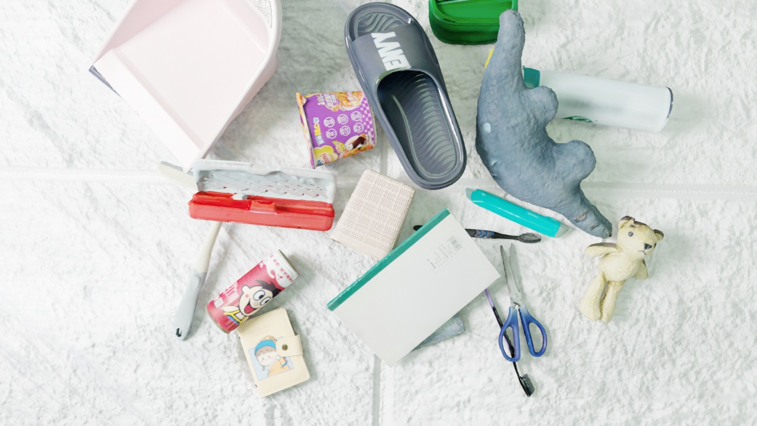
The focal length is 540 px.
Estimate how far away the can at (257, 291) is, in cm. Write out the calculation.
Edges: (214, 322), (290, 262)
Actual span ≈ 14.0 cm
Span in pixels = √((290 - 214)² + (322 - 262)²) = 97 px
Depth = focal length · actual span / span in pixels = 540 · 14.0 / 97 = 77.9 cm
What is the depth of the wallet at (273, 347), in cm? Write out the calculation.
Edges: (261, 314), (287, 388)
Actual span ≈ 11.5 cm
Span in pixels = √((287 - 261)² + (388 - 314)²) = 78 px
Depth = focal length · actual span / span in pixels = 540 · 11.5 / 78 = 79.6 cm
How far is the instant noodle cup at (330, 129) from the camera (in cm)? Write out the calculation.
Edges: (297, 92), (315, 168)
Actual span ≈ 11.2 cm
Span in pixels = √((315 - 297)² + (168 - 92)²) = 78 px
Depth = focal length · actual span / span in pixels = 540 · 11.2 / 78 = 77.5 cm
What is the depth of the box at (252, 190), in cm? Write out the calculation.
Edges: (189, 201), (334, 214)
Actual span ≈ 20.7 cm
Span in pixels = √((334 - 189)² + (214 - 201)²) = 146 px
Depth = focal length · actual span / span in pixels = 540 · 20.7 / 146 = 76.6 cm
